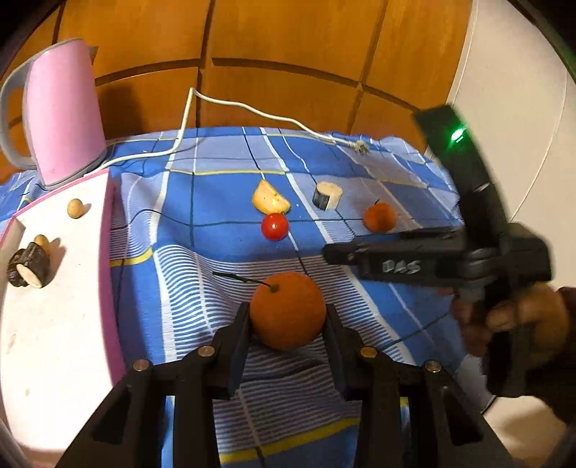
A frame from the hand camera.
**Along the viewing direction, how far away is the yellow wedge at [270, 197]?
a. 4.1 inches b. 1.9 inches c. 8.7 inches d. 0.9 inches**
c

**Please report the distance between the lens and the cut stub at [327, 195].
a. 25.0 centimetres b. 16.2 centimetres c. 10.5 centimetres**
a

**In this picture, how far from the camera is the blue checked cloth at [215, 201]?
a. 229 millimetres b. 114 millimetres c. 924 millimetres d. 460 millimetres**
a

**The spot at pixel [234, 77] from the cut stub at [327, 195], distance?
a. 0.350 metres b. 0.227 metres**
a

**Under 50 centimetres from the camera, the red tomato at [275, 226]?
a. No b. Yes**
b

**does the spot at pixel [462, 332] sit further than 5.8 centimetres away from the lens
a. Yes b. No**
a

